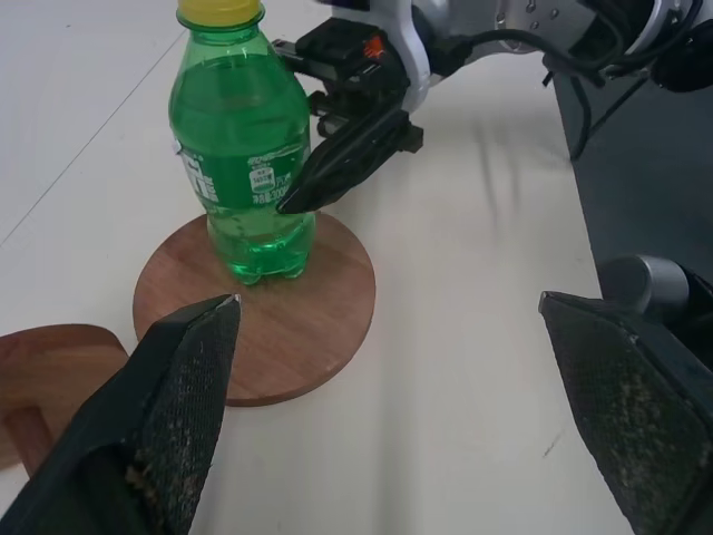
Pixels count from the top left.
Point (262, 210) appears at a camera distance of 202 millimetres.
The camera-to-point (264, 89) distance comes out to 170 millimetres.
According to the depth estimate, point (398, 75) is 206 millimetres from the camera.
